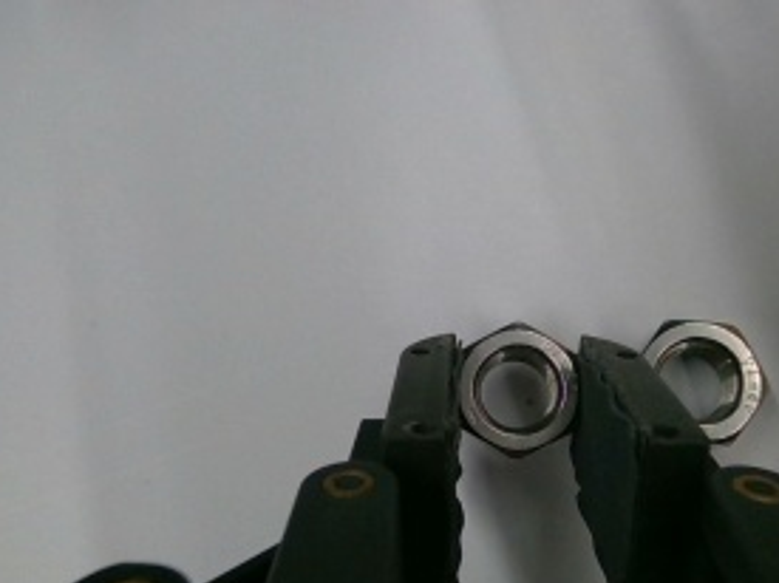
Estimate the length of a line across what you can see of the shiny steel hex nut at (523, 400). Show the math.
Real span ≈ 1.9 cm
Opposite edges: (491, 335), (545, 444)
Apparent span = √((545 - 491)² + (444 - 335)²) = 122 px
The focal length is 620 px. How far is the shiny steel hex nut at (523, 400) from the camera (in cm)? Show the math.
Distance from the camera = focal length × real span / apparent span = 620 × 1.9 / 122 = 9.7 cm
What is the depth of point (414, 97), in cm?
13.8
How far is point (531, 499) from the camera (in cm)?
11.7
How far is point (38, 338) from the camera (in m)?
0.139
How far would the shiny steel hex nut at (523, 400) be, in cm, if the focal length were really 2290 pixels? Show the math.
Distance from the camera = focal length × real span / apparent span = 2290 × 1.9 / 122 = 35.7 cm
